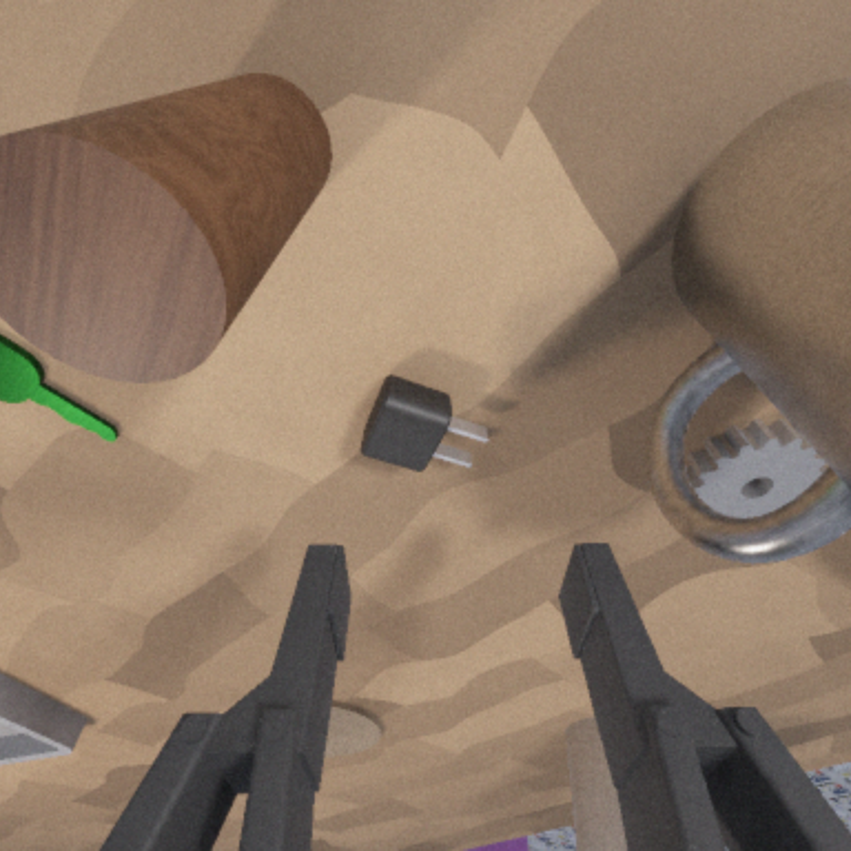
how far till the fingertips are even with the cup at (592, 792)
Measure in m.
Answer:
approx. 0.017 m
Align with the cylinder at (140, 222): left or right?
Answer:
left
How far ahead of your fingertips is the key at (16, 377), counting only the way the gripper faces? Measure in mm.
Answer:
approx. 59 mm
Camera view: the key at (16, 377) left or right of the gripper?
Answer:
left
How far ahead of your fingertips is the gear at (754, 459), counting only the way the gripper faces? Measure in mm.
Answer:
approx. 47 mm
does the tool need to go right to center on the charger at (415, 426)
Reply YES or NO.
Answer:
NO
